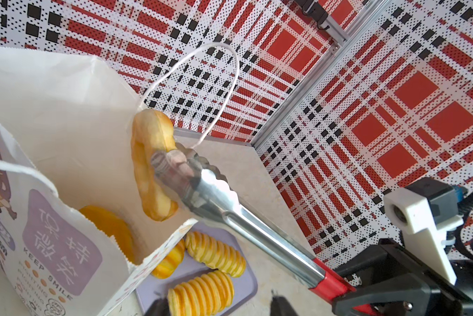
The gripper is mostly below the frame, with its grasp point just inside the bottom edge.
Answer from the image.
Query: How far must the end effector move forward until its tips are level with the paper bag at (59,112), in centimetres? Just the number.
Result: 23.6
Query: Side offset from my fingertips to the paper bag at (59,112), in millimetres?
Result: 194 to the left
